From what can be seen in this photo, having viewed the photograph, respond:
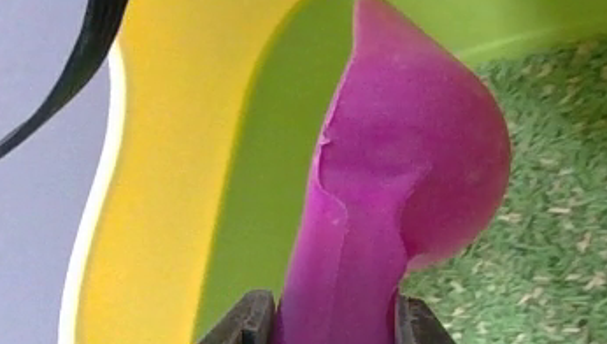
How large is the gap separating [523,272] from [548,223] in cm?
2.1

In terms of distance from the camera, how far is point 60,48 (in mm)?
572

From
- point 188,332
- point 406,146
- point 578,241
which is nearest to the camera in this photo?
point 406,146

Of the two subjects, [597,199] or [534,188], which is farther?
[534,188]

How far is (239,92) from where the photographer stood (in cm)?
32.3

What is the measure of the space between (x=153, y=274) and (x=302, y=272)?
17.4 centimetres

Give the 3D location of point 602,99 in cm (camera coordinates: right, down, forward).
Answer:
(11.4, -2.8, 28.2)

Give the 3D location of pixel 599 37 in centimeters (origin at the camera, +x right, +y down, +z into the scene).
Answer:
(11.7, -5.3, 29.5)

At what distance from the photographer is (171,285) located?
312 mm

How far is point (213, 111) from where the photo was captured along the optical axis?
31.5cm

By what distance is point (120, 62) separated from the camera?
27.5cm

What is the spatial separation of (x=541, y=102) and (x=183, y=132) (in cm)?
14.3

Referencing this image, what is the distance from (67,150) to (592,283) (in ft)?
1.39

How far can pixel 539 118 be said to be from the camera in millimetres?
301

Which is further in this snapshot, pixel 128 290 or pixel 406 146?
pixel 128 290

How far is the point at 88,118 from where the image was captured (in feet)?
1.92

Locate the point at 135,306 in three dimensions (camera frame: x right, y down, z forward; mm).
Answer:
(-64, 52, 295)

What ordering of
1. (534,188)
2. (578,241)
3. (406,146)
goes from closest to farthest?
(406,146)
(578,241)
(534,188)

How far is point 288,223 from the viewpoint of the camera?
35.2cm

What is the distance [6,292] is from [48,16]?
19.8 centimetres

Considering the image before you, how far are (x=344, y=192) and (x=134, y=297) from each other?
16.0cm

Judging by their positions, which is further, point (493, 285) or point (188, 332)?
point (188, 332)

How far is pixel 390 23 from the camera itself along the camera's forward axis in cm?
20.7
